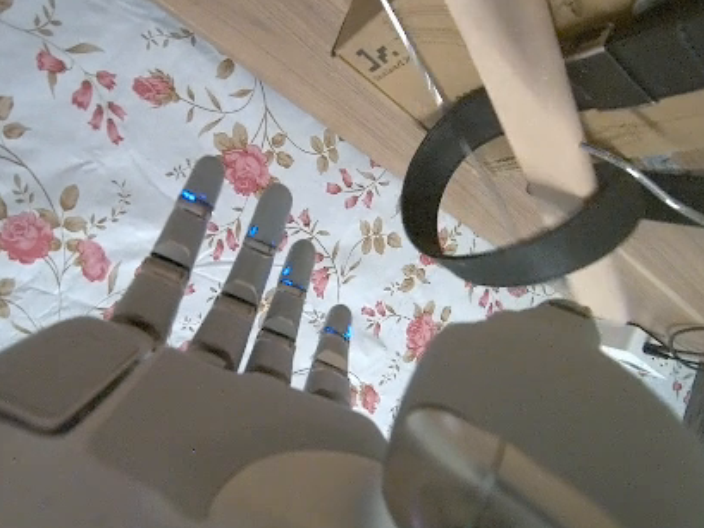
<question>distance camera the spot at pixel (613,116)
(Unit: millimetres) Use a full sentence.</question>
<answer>The spot at pixel (613,116) is at a depth of 219 mm.</answer>
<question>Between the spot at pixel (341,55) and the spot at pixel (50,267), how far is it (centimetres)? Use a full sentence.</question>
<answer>The direct distance between the spot at pixel (50,267) and the spot at pixel (341,55) works out to 34.4 cm.</answer>
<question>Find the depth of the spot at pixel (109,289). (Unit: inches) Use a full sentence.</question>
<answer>The distance from the camera to the spot at pixel (109,289) is 14.6 in.</answer>
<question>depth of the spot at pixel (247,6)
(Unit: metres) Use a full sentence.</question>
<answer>From where the picture was taken, the spot at pixel (247,6) is about 0.327 m away.</answer>
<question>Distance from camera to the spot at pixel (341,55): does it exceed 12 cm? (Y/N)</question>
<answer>Y</answer>
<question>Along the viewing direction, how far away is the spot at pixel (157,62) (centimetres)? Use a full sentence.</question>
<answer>The distance from the camera to the spot at pixel (157,62) is 38.6 cm.</answer>
